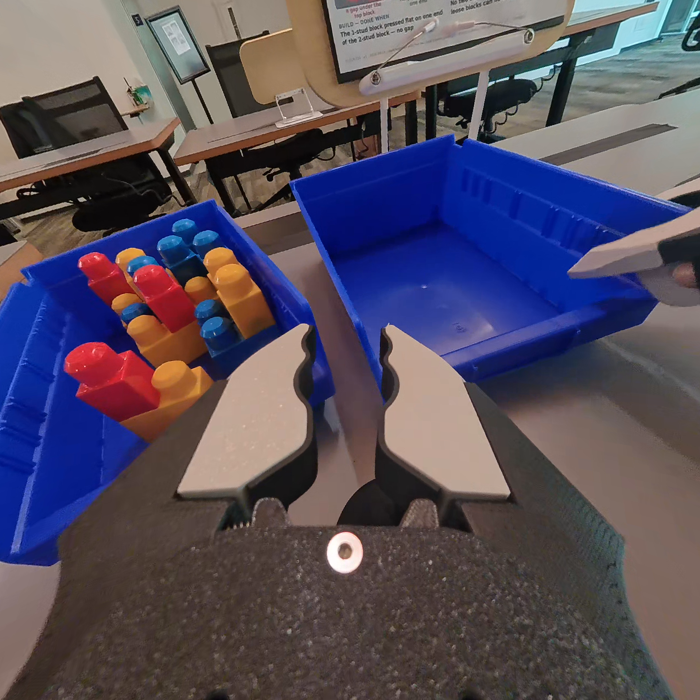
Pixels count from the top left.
Between the point at (662,13) and the point at (492,331), the one closer to the camera is the point at (492,331).
Looking at the point at (321,2) and the point at (159,1), what sits nearer the lens is the point at (321,2).
Measured in 3D, the distance from the point at (492,331) to the point at (5,606) is 16.0 inches.
Comparing how far the point at (397,245) and the point at (5,606) are from the camera, the farther is the point at (397,245).
The point at (339,369) sits 10.8 inches from the camera.
The straight-line distance between the point at (339,369) and the point at (159,1) is 286.5 inches.
